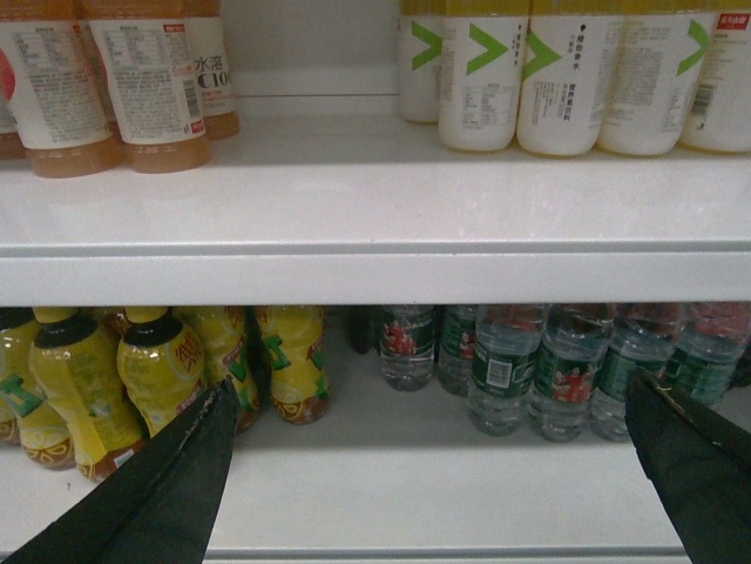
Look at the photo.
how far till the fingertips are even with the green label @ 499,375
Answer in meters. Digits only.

0.286

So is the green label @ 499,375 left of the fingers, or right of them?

right

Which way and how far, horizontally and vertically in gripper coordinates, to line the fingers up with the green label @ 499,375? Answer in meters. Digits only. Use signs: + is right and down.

(0.106, 0.237)

